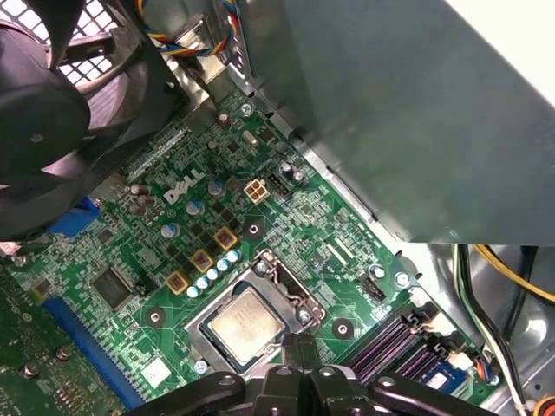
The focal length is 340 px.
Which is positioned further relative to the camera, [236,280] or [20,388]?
[236,280]

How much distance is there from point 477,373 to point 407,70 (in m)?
0.183

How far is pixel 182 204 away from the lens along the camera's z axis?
0.202 metres

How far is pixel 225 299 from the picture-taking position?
18.9 centimetres

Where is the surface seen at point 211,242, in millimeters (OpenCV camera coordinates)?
(-39, 17, 199)

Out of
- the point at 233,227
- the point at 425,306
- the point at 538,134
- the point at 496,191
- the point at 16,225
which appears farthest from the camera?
the point at 233,227

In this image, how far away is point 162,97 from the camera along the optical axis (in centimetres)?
13.9

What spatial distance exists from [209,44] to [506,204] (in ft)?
0.506

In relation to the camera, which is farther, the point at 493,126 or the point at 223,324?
the point at 223,324

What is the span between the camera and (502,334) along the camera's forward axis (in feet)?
0.653

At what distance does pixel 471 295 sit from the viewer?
0.613 ft

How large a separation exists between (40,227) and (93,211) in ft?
0.179

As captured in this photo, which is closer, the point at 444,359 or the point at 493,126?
the point at 493,126

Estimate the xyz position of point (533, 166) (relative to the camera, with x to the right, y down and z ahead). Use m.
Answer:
(0.053, -0.009, 0.071)

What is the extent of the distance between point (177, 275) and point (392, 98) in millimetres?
145

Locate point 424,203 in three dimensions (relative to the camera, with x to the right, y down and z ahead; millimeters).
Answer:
(56, -3, 131)

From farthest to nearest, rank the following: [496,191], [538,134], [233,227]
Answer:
[233,227] > [496,191] > [538,134]

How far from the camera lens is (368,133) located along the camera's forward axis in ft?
0.414

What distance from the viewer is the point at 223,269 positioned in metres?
0.190

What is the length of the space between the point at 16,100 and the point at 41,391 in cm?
12.5

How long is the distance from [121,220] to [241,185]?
74mm

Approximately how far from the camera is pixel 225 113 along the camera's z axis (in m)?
0.203

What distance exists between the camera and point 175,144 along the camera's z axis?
205 millimetres
